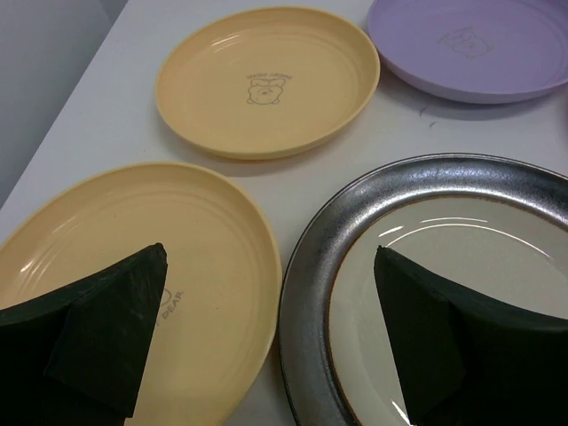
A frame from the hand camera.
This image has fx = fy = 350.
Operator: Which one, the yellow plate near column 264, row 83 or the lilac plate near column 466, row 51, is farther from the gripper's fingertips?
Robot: lilac plate
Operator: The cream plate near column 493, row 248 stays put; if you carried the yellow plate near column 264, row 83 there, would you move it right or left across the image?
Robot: right
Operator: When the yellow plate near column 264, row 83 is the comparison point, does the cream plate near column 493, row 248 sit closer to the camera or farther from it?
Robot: closer
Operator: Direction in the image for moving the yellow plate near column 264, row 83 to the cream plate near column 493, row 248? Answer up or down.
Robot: down
